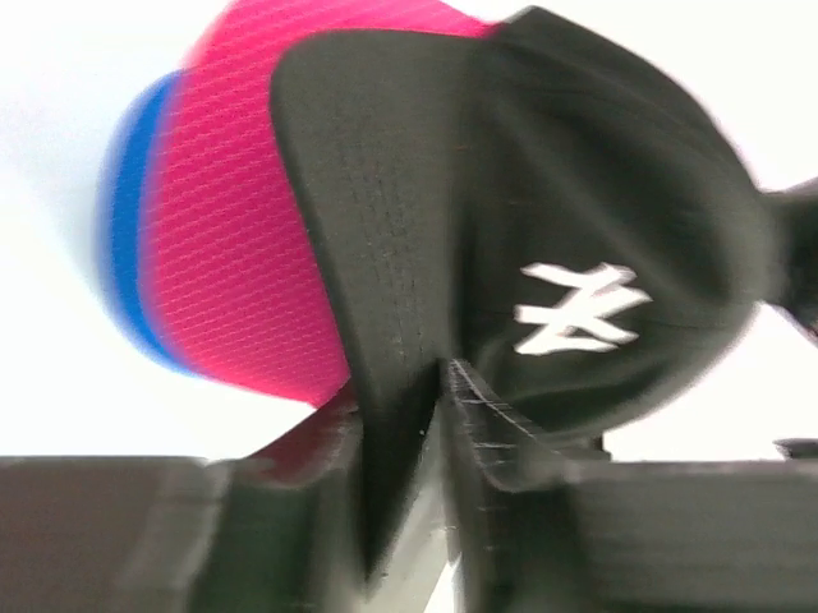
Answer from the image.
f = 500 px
Question: If the true camera distance of the blue cap seen at (x=125, y=244) were mistakenly recorded as the distance of the peak seen at (x=385, y=321), would the recorded value for the peak seen at (x=385, y=321) be too low or too high?
Answer: too high

Question: Would a leftward sideways sweep of the gripper, in the camera's view, be the direction that could clip the blue cap seen at (x=125, y=244)?
Answer: yes

Question: If the peak seen at (x=385, y=321) and the blue cap seen at (x=125, y=244) swapped places, would the peak seen at (x=385, y=321) look smaller to the camera afterward?
Answer: yes

Question: Is it wrong to say that the peak seen at (x=385, y=321) sits left of the blue cap seen at (x=125, y=244) from the camera's point of view?
Answer: yes

Question: If the magenta cap seen at (x=244, y=230) and the peak seen at (x=385, y=321) swapped places, which way would the peak seen at (x=385, y=321) have to move across the image, right or left?
Answer: left

